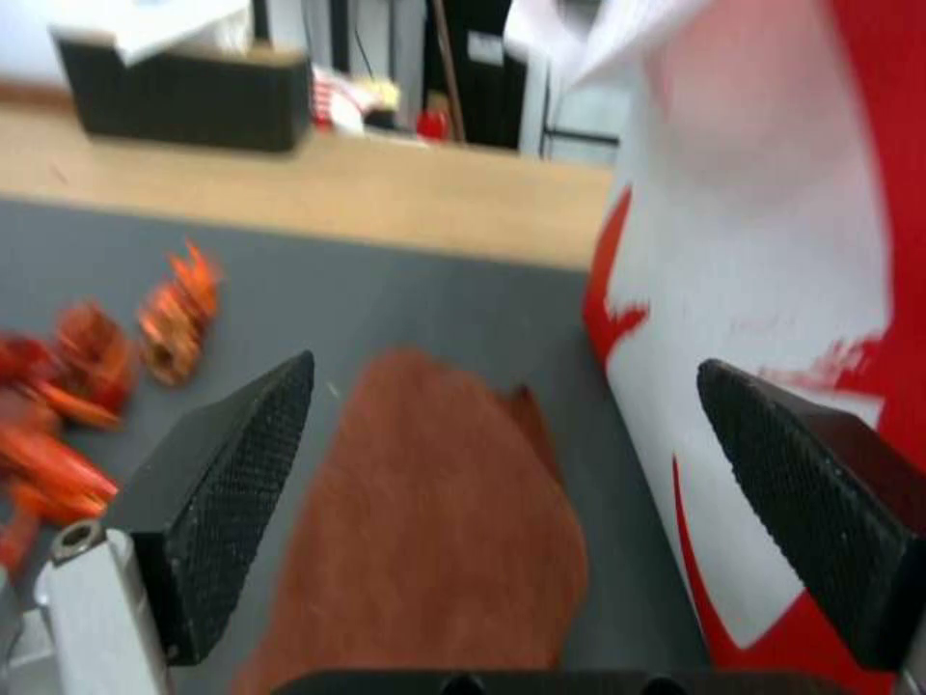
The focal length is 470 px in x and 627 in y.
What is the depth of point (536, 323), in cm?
35.9
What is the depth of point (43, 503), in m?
0.193
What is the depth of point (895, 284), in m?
0.110
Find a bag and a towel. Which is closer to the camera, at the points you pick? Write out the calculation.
Bag: pixel (763, 252), depth ≈ 14.5 cm
Towel: pixel (434, 522), depth ≈ 19.3 cm
Depths: 14.5 < 19.3
Closer to the camera: bag
